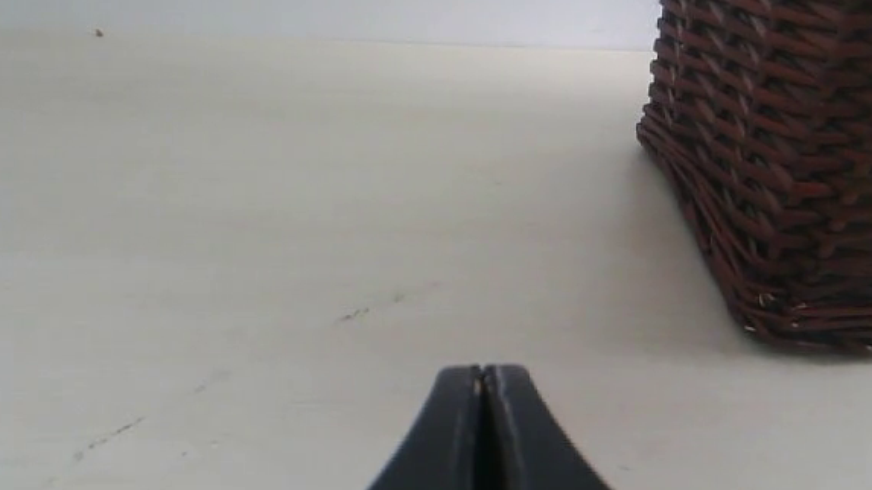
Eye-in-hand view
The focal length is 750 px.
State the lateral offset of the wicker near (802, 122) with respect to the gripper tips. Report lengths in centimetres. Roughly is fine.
15 centimeters to the right
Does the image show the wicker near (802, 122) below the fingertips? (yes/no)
no
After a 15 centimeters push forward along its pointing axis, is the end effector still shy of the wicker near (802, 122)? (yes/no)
yes
